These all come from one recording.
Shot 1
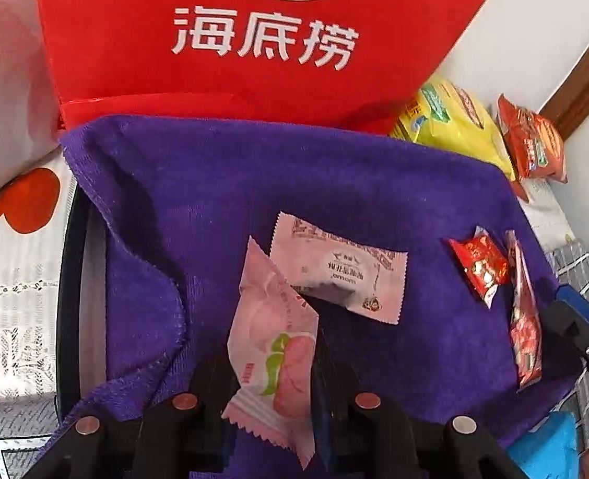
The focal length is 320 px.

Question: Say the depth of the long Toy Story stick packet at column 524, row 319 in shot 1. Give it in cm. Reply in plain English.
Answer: Along the camera's viewing axis, the long Toy Story stick packet at column 524, row 319 in shot 1 is 19.3 cm out.

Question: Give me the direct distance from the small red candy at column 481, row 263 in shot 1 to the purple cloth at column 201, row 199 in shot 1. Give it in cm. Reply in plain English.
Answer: The straight-line distance between the small red candy at column 481, row 263 in shot 1 and the purple cloth at column 201, row 199 in shot 1 is 18.7 cm.

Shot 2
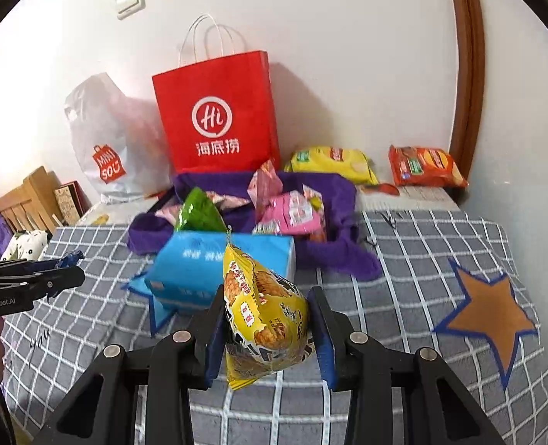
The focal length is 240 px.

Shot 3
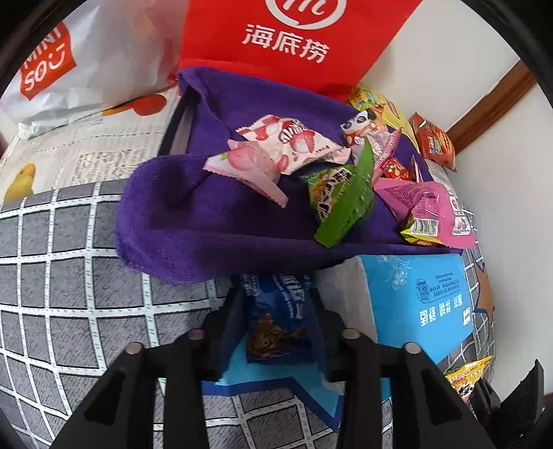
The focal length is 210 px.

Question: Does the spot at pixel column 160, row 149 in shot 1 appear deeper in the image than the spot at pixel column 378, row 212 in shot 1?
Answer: nope

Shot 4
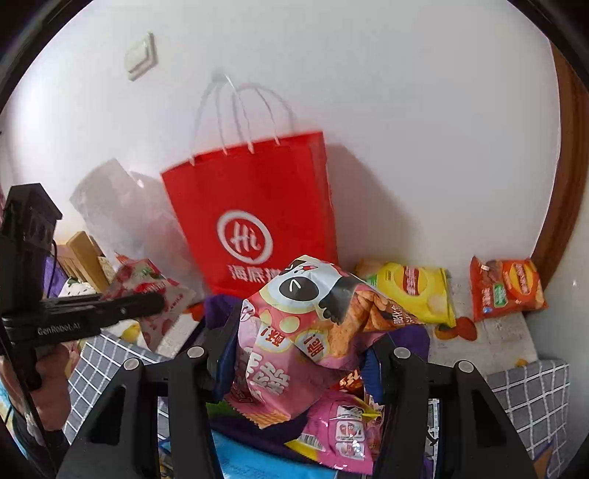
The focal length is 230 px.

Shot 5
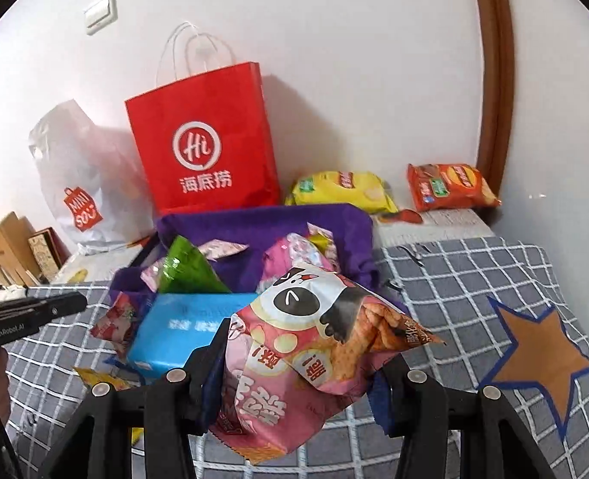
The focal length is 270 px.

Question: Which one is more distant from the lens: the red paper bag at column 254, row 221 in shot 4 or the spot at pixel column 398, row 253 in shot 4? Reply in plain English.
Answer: Between the red paper bag at column 254, row 221 in shot 4 and the spot at pixel column 398, row 253 in shot 4, the one lying at greater depth is the spot at pixel column 398, row 253 in shot 4.

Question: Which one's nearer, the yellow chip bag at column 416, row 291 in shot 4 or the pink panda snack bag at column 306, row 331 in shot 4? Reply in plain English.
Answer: Of the yellow chip bag at column 416, row 291 in shot 4 and the pink panda snack bag at column 306, row 331 in shot 4, the camera is closer to the pink panda snack bag.

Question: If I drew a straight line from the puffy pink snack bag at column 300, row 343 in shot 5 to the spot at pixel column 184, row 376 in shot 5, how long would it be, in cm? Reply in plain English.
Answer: A string stretched from the puffy pink snack bag at column 300, row 343 in shot 5 to the spot at pixel column 184, row 376 in shot 5 would measure 3.9 cm.

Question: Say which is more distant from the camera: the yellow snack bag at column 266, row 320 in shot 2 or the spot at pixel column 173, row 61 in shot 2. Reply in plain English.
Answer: Depth comparison of the yellow snack bag at column 266, row 320 in shot 2 and the spot at pixel column 173, row 61 in shot 2: the farther is the spot at pixel column 173, row 61 in shot 2.

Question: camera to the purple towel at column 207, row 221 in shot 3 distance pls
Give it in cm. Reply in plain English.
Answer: The purple towel at column 207, row 221 in shot 3 lies at roughly 13.7 cm from the camera.

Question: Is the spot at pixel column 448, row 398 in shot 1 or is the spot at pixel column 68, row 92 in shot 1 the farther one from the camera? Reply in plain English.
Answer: Of the spot at pixel column 448, row 398 in shot 1 and the spot at pixel column 68, row 92 in shot 1, the one with the larger depth is the spot at pixel column 448, row 398 in shot 1.

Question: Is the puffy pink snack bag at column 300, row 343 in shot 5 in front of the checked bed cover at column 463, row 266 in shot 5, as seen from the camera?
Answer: yep

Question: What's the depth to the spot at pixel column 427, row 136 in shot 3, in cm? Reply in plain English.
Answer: The spot at pixel column 427, row 136 in shot 3 is at a depth of 34.6 cm.

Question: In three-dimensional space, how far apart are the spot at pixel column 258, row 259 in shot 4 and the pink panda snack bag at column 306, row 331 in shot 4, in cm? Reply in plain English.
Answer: The 3D distance between the spot at pixel column 258, row 259 in shot 4 and the pink panda snack bag at column 306, row 331 in shot 4 comes to 25.2 cm.

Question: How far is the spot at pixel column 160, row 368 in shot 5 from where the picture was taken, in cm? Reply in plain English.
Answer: The z-distance from the camera to the spot at pixel column 160, row 368 in shot 5 is 18.1 cm.

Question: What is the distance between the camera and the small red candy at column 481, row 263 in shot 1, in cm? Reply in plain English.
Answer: The small red candy at column 481, row 263 in shot 1 sits 19.5 cm from the camera.

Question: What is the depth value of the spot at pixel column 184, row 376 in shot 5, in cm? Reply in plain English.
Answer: From the lens, the spot at pixel column 184, row 376 in shot 5 is about 7.0 cm away.

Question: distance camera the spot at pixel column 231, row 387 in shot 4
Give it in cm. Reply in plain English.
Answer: Measured from the camera, the spot at pixel column 231, row 387 in shot 4 is 7.4 cm away.

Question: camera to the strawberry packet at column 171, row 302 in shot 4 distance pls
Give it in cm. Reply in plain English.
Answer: The camera sees the strawberry packet at column 171, row 302 in shot 4 at a depth of 16.7 cm.

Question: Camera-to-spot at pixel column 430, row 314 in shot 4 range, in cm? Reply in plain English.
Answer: The image puts the spot at pixel column 430, row 314 in shot 4 at a depth of 29.5 cm.

